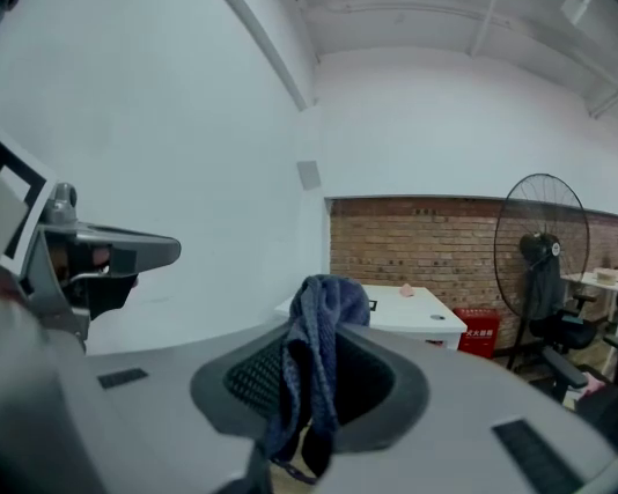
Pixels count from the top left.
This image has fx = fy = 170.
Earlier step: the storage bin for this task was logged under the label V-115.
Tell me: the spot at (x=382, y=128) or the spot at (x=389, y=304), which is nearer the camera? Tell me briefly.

The spot at (x=389, y=304) is closest.

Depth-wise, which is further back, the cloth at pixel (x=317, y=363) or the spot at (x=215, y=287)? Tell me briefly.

That would be the spot at (x=215, y=287).

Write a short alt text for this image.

Wide-angle gripper view of a dark blue cloth in a room with white walls, brickwork and a large fan.

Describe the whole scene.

A dark blue cloth hangs from the gripper in the foreground of a room with tall white walls. Behind it are a white table, a low stretch of brick wall and a red box. A large black standing fan and a dark office chair are on the right.

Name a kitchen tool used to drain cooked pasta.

A colander

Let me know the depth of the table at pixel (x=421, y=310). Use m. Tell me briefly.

It's 0.702 m away.

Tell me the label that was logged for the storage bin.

The storage bin was logged under the label V-115.

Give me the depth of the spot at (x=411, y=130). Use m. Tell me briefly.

I'd say 1.106 m.

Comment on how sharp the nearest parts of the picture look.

The nearest parts, especially along the bottom and left edges, look blurry.

